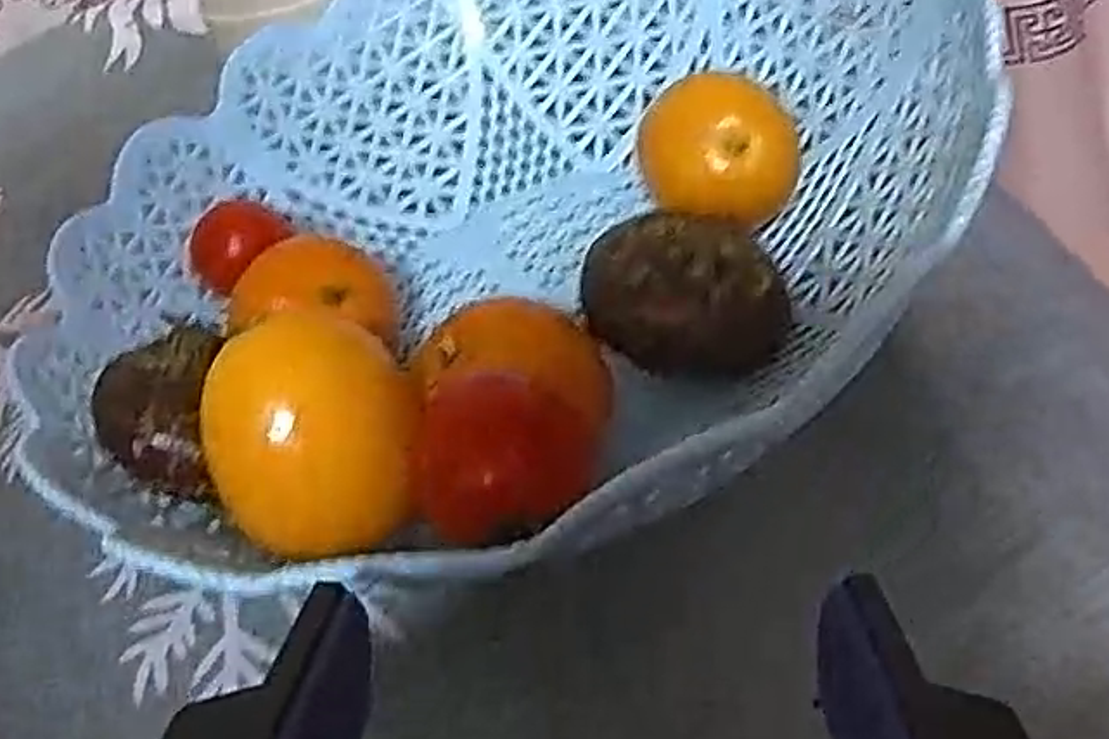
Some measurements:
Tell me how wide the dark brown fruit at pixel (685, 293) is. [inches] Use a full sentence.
To fit around the dark brown fruit at pixel (685, 293), the fingers should spread 1.5 inches.
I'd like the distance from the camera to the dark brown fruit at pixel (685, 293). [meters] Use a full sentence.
Looking through the camera, the dark brown fruit at pixel (685, 293) is about 0.197 meters away.
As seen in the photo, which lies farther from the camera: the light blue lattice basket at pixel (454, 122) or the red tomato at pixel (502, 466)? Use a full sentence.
Seen from the camera, of the light blue lattice basket at pixel (454, 122) and the red tomato at pixel (502, 466) the further one is the light blue lattice basket.
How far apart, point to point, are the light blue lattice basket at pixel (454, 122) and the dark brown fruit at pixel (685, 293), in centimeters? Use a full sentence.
The light blue lattice basket at pixel (454, 122) and the dark brown fruit at pixel (685, 293) sit about 12.6 centimeters from each other.
